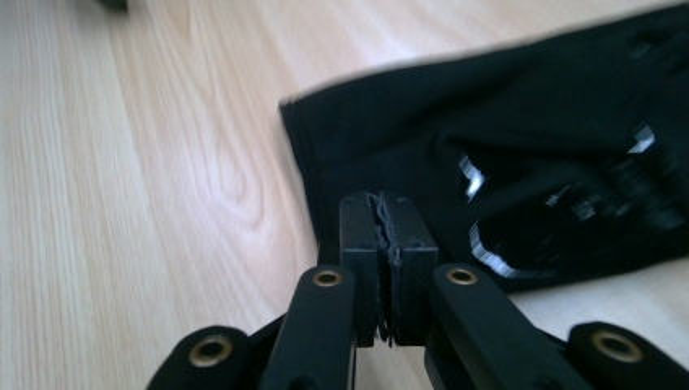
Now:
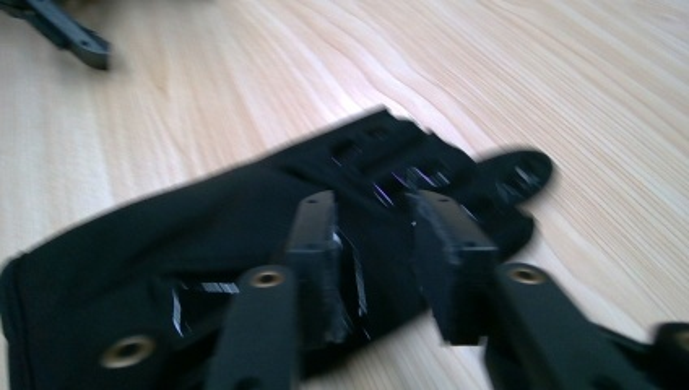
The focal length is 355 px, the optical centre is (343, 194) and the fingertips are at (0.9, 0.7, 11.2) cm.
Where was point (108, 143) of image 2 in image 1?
[128, 92]
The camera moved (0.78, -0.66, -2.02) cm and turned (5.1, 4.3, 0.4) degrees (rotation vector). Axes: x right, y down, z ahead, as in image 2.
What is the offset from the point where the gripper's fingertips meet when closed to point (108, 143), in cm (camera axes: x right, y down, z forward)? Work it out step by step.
Same point in image 1: (128, 92)
Lens distortion: small
With the camera's turn undone = (128, 92) rotated by (-5.1, -4.3, -0.4) degrees = (94, 123)
Parallax in y = 123 - 143 = -20 px
Pixels from centre = 123 - 194 = -71 px
Depth = (focal length * move down - pixels from centre * move ahead) / parallax = (355 * (-0.66) - (-71) * (-2.02)) / (-20) = (-234.3 - 143.42) / (-20) = -377.72 / (-20) = 18.9 cm
Right of the camera: about -12.7 cm
Down from the camera: about -2.7 cm
From the fingertips = (right, down, depth) - fingertips = (-12.7, -2.7, 18.9) - (0.9, 0.7, 11.2) = (-13.6, -3.4, 7.7) cm
Would the fingertips close on that exact spot? no
